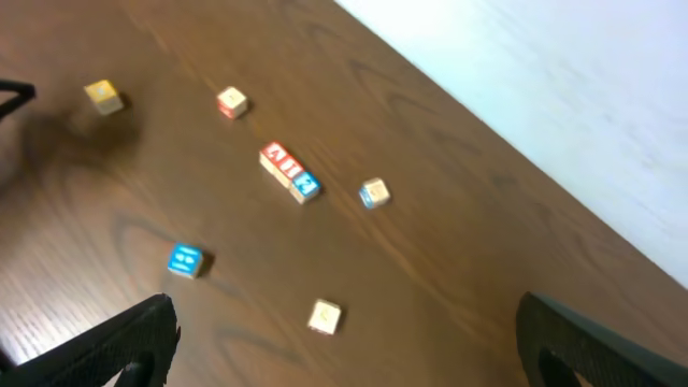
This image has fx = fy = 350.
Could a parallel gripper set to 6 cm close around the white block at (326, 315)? yes
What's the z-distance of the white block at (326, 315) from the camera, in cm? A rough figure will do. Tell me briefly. The distance from the camera to the white block at (326, 315) is 43 cm.
